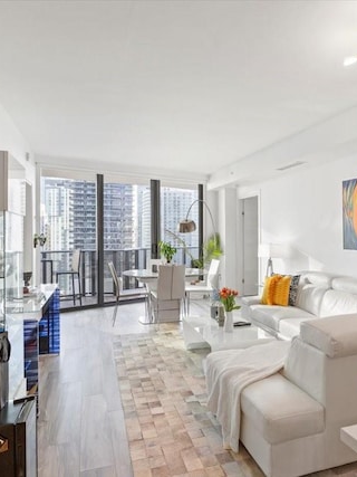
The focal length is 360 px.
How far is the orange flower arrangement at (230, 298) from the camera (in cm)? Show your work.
Edge pixels: (227, 287), (227, 312)
Physical size ≈ 27.2 cm
Size in pixels = 312 - 287 = 25 px
Depth = focal length × physical size / size in pixels = 360 × 27.2 / 25 = 391.7 cm
